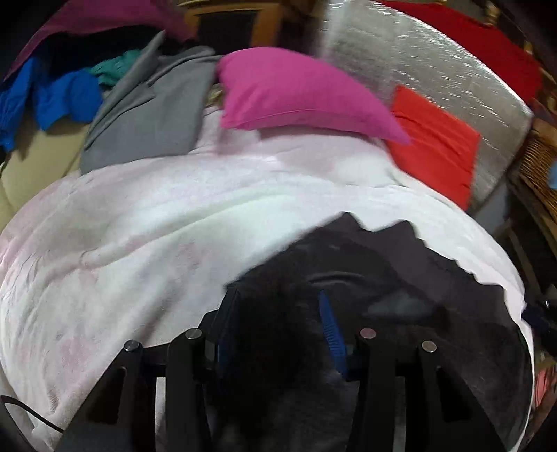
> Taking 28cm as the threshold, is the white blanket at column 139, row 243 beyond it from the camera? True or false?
false
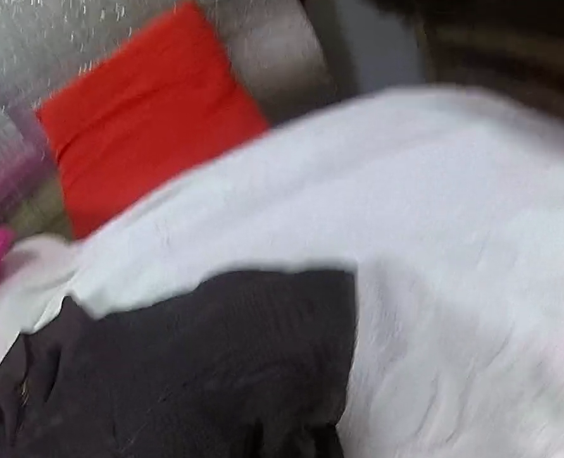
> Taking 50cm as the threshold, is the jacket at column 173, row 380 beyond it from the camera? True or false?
false
